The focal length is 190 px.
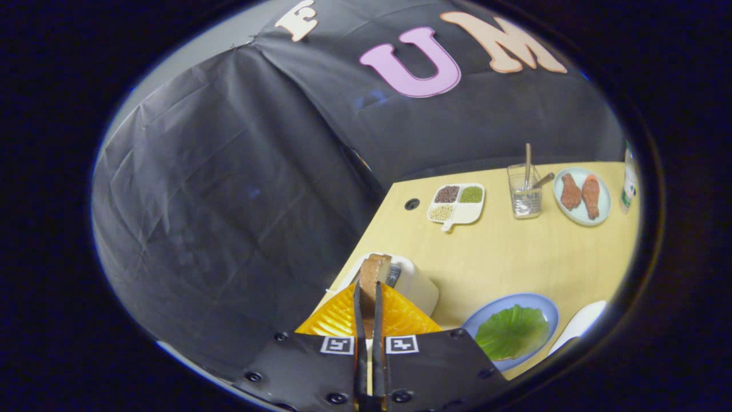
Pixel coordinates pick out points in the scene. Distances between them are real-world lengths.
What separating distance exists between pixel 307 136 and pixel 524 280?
88.1cm

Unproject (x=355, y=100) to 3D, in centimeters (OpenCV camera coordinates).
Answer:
(-5.7, -49.4, 59.5)

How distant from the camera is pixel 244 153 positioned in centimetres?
54.6

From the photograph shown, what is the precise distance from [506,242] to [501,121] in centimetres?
43.8

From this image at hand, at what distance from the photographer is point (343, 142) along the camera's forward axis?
0.786 meters

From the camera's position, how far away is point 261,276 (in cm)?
57.9

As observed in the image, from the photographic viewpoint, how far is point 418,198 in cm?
63.7

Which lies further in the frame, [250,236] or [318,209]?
[318,209]

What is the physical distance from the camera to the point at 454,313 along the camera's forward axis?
0.945ft

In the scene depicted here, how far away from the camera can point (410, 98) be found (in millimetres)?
513

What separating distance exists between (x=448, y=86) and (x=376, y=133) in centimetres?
35.5

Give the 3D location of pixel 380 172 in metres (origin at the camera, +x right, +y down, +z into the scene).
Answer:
(0.041, -0.212, 0.834)

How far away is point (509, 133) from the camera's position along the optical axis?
1.445 feet

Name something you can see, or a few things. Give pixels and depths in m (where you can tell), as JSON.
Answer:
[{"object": "bottle", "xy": [629, 183]}, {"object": "blue plate", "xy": [537, 302]}, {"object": "leafy greens", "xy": [512, 330]}, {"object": "pale plate", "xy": [601, 198]}, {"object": "pale wooden counter", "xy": [514, 251], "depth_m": 0.306}, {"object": "clear glass", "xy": [524, 198]}]

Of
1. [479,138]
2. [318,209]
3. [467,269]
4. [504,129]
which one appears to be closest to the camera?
[467,269]

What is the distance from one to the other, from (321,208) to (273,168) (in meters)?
0.269

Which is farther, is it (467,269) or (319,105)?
(319,105)

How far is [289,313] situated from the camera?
630 mm
